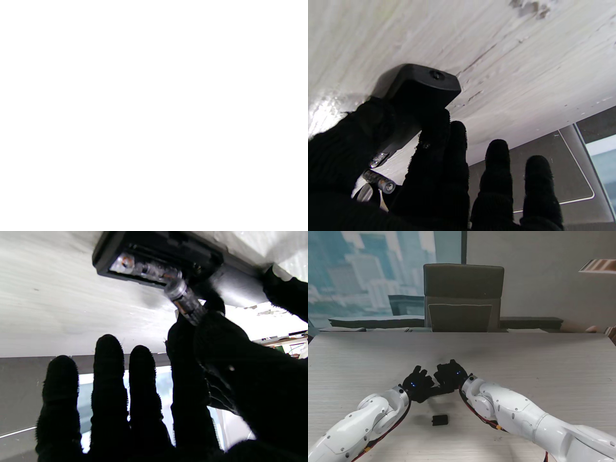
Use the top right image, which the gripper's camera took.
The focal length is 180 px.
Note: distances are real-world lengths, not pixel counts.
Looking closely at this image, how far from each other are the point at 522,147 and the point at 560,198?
13.2 centimetres

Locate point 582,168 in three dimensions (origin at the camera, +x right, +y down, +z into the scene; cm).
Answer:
(25.2, 11.2, 39.7)

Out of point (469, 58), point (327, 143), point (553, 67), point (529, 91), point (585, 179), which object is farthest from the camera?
point (585, 179)

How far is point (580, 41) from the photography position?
122mm

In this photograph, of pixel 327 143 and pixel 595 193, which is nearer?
pixel 327 143

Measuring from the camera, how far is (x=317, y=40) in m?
0.059

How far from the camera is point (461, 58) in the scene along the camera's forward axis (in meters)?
0.096

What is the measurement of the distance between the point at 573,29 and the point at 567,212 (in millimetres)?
417

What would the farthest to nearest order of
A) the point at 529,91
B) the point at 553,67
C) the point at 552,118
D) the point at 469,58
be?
the point at 552,118 → the point at 529,91 → the point at 553,67 → the point at 469,58

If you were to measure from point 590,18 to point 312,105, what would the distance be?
0.523ft

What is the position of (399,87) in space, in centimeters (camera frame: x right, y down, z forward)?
(-3.1, -1.4, 8.5)

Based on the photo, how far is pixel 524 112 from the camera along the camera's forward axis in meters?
0.217

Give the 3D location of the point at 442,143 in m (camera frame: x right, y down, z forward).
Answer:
(-0.013, 0.018, 0.110)

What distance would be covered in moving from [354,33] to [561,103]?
234mm

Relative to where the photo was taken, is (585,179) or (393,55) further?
(585,179)

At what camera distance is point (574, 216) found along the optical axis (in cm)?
38.9

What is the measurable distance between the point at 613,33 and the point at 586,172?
1.165 ft

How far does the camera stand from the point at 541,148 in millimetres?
443

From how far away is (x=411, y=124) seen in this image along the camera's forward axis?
0.114 metres

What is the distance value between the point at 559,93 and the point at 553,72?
5.8 cm

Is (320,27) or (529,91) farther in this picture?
(529,91)

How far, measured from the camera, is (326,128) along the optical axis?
108 mm

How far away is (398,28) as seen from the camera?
2.66 inches
